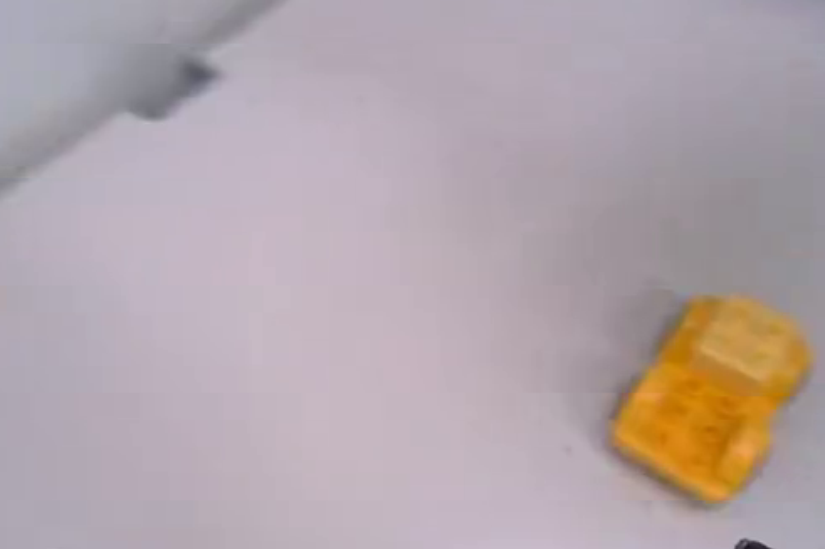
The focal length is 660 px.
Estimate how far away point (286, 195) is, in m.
0.398
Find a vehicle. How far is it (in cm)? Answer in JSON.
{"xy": [704, 397], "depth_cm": 28.7}
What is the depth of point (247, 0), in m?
0.512
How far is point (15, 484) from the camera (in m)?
0.311
